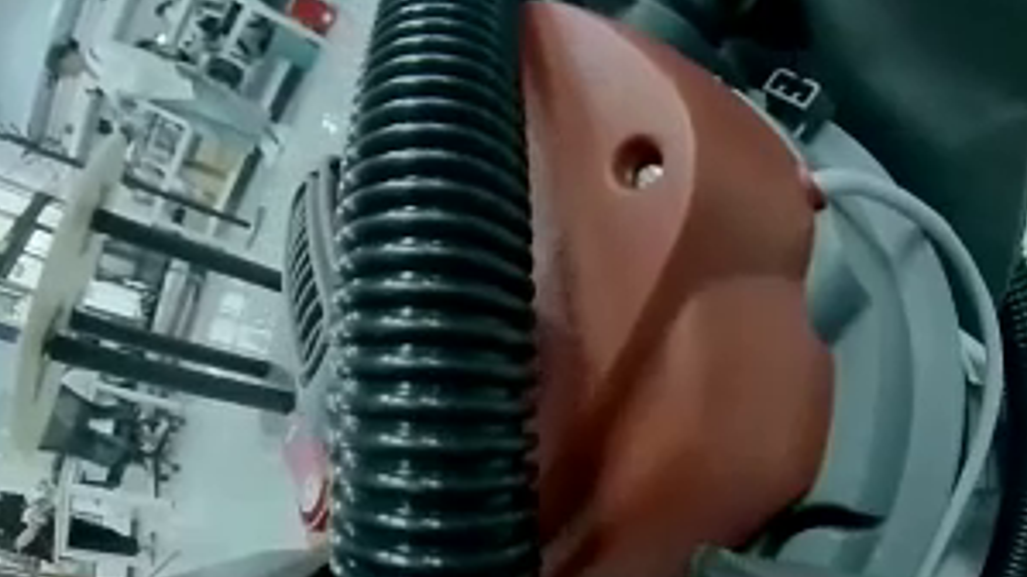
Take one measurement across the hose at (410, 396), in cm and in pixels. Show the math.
Physical size ≈ 3.8 cm
Opposite edges: (334, 396), (534, 396)
Apparent size = 534 − 334 = 200 px
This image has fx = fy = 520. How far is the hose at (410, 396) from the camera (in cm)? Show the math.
Depth = focal length × physical size / apparent size = 520 × 3.8 / 200 = 9.9 cm
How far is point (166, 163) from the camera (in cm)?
338.3
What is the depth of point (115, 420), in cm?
287.7
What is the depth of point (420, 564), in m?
0.08
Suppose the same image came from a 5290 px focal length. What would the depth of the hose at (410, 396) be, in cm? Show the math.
Depth = focal length × physical size / apparent size = 5290 × 3.8 / 200 = 100.5 cm
